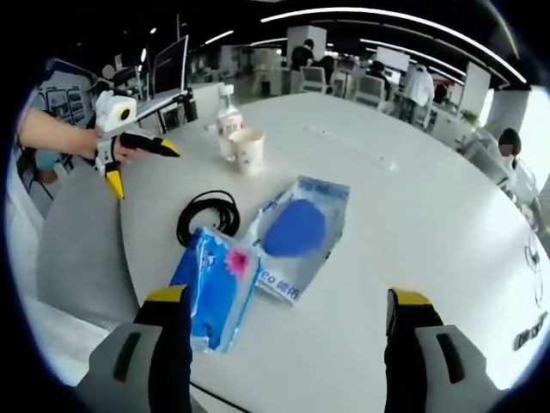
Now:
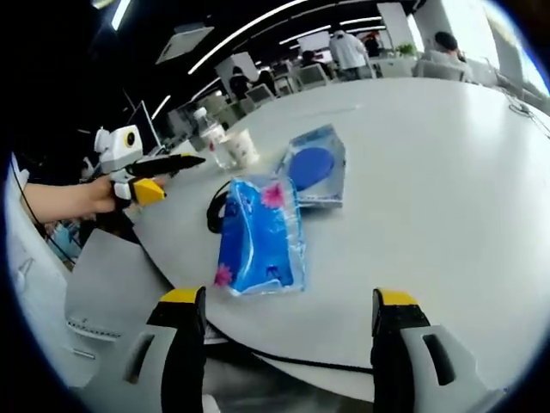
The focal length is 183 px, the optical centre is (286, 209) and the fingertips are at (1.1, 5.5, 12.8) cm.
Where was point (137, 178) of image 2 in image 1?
[113, 165]
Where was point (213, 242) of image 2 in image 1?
[174, 257]
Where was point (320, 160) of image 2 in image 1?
[311, 230]
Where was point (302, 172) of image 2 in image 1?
[286, 232]
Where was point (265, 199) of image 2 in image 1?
[230, 259]
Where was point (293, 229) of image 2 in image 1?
[239, 305]
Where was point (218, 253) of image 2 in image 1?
[173, 275]
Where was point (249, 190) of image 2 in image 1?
[217, 246]
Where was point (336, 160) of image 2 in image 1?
[324, 243]
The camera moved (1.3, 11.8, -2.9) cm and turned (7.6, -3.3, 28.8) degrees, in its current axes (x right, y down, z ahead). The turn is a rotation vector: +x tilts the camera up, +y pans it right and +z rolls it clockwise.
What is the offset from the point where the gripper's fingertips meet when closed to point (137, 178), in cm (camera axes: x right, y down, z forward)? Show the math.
In image 1: (113, 165)
Lens distortion: too large to triangulate
Depth ≈ 16.9 cm
Right of the camera ≈ -18.7 cm
Down from the camera ≈ -3.9 cm
From the fingertips = (right, down, depth) − fingertips = (-18.7, -3.9, 16.9) − (1.1, 5.5, 12.8) = (-19.8, -9.4, 4.1) cm
Would closing now pinch that exact spot? no
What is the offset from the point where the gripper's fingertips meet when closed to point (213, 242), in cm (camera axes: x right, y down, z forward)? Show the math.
In image 1: (174, 257)
Lens distortion: too large to triangulate
Depth ≈ 26.7 cm
Right of the camera ≈ -11.4 cm
Down from the camera ≈ 5.1 cm
From the fingertips = (right, down, depth) − fingertips = (-11.4, 5.1, 26.7) − (1.1, 5.5, 12.8) = (-12.5, -0.4, 13.9) cm
Would closing now pinch that exact spot? no
